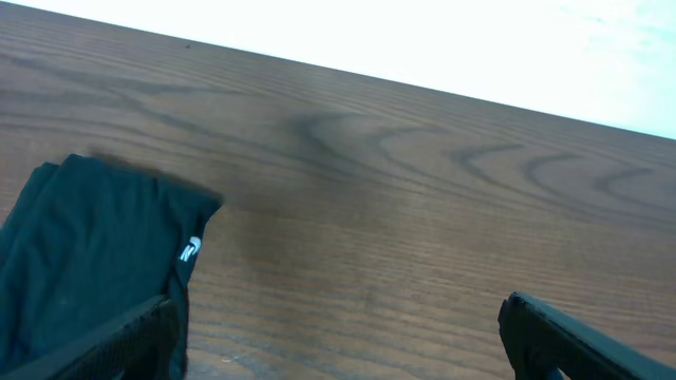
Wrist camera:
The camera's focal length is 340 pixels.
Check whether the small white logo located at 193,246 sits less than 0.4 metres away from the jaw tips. yes
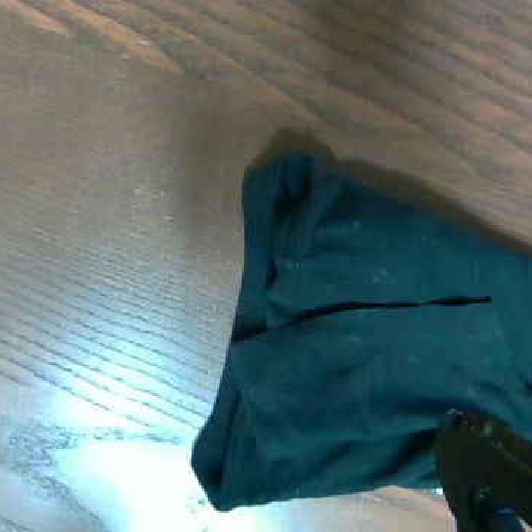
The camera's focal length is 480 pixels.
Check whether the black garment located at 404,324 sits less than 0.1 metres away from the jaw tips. no
